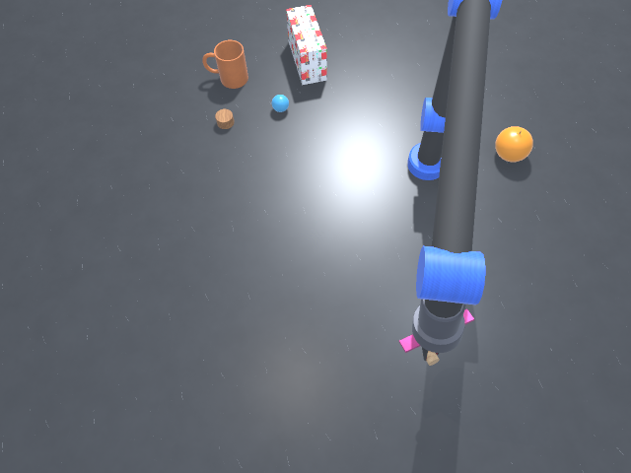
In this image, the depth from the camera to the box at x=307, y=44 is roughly 1.25 m.
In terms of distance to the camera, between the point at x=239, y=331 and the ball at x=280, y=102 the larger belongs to the ball at x=280, y=102.
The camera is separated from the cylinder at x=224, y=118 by 1.25 m.
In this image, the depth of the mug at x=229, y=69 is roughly 1.27 m.
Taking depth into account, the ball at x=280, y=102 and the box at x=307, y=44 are 0.15 m apart.
